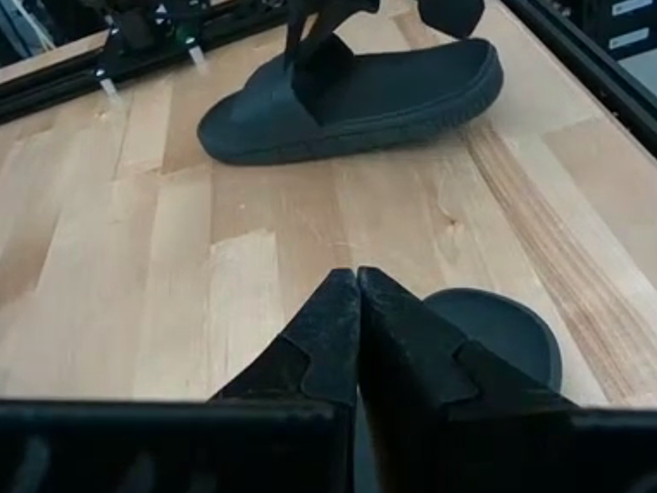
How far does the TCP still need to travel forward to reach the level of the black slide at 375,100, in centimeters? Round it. 30 cm
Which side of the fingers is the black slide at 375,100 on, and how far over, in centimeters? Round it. right by 4 cm
